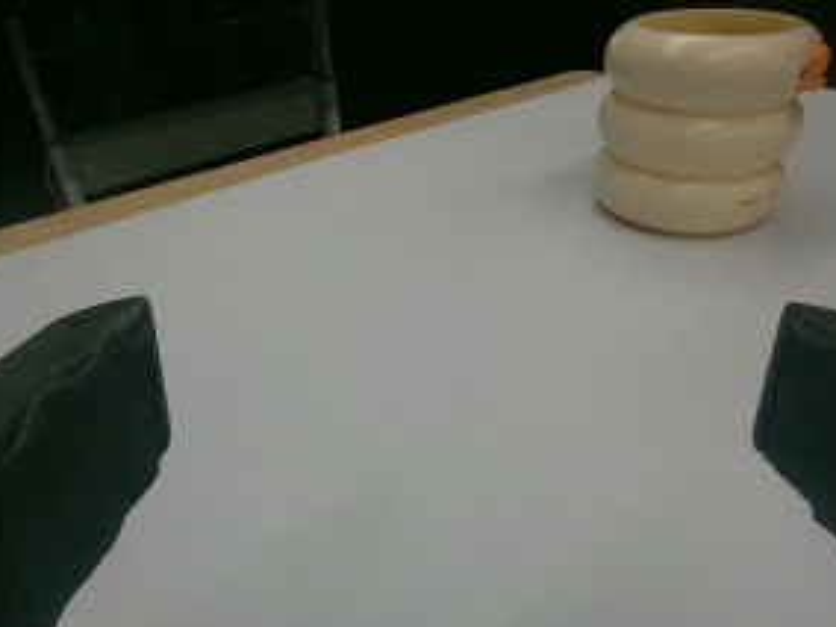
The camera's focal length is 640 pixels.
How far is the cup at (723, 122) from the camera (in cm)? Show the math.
Actual span: about 9.6 cm
Edges: (602, 110), (798, 130)
Span in the image = sqrt((798 - 602)^2 + (130 - 110)^2) = 197 px
Distance = focal length * actual span / span in the image = 640 * 9.6 / 197 = 31.2 cm
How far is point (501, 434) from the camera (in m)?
0.231
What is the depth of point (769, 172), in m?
0.333
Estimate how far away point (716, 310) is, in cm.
29.1
